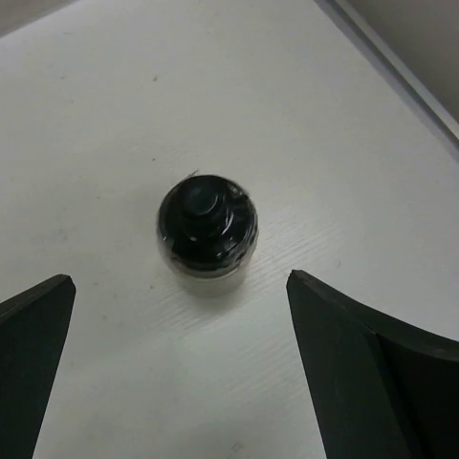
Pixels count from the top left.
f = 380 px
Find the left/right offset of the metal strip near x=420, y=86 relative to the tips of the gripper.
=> right 0.227 meters
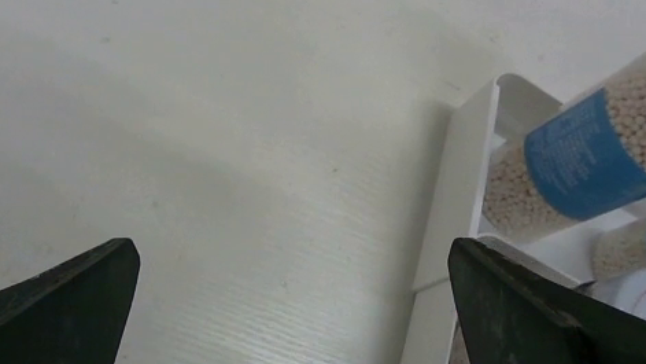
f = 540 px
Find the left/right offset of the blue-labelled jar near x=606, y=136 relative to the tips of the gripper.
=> right 0.137 meters
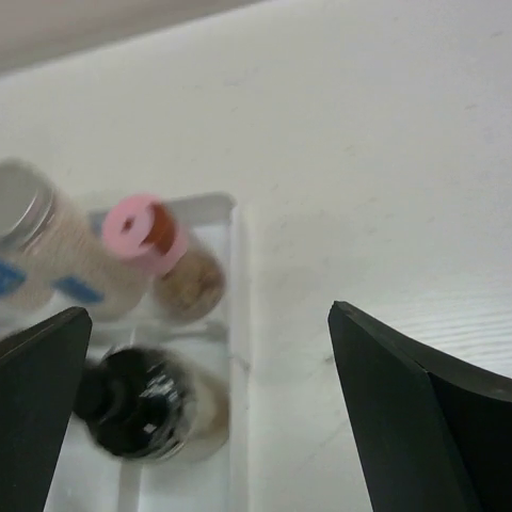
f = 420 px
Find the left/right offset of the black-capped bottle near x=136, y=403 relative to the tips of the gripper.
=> left 0.037 meters
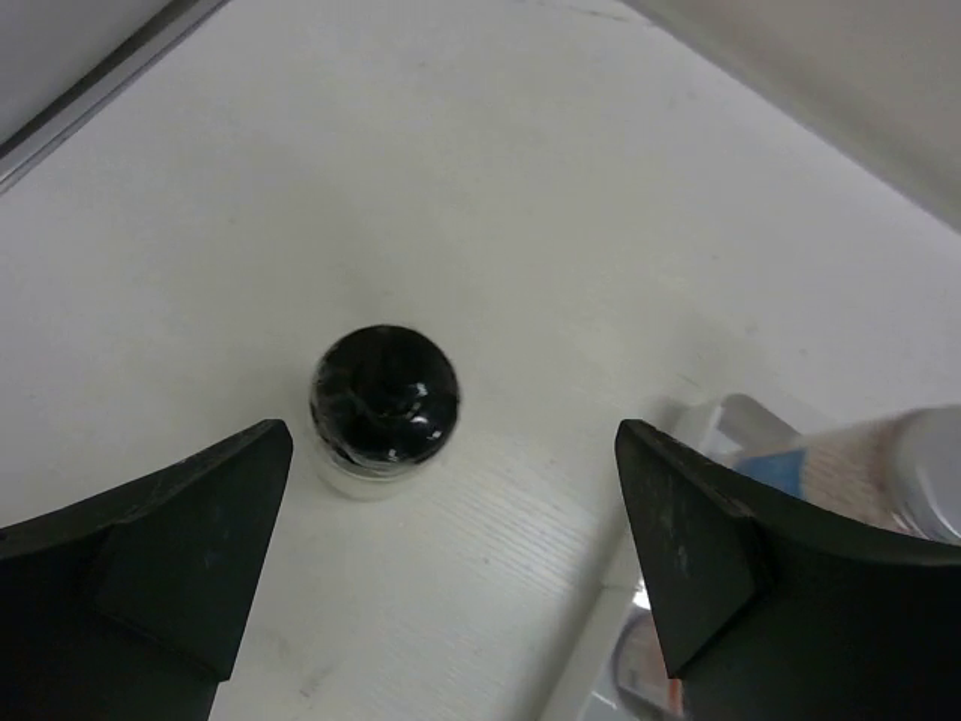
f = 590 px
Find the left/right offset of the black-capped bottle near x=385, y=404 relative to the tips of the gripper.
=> left 0.025 meters
